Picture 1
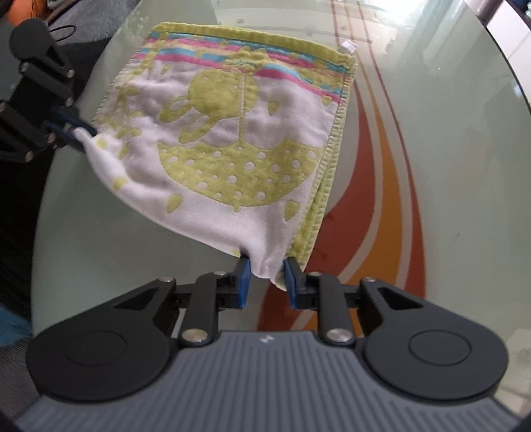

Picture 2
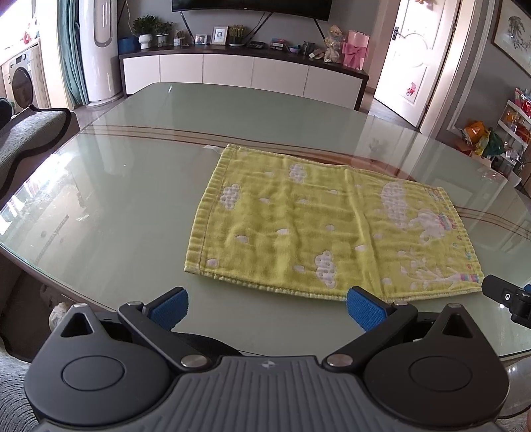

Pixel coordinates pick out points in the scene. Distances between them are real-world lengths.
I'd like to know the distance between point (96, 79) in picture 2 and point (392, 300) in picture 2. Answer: 2.522 m.
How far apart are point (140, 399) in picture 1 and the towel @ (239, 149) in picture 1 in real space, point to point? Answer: 0.144 m.
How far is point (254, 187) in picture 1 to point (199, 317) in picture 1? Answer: 0.095 m.
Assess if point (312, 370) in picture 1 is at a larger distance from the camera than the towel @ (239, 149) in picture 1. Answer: No.
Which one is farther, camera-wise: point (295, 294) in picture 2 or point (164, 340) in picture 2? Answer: Point (295, 294) in picture 2.
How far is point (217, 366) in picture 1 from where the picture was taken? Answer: 0.044 m.
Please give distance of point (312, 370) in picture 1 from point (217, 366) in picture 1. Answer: 0.020 m.
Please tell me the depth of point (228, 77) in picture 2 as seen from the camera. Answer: 1.510 m.
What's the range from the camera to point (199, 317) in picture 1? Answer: 0.064 m.
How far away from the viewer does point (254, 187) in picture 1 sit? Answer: 0.148 m.
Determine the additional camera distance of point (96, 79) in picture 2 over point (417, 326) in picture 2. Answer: 1.408 m.
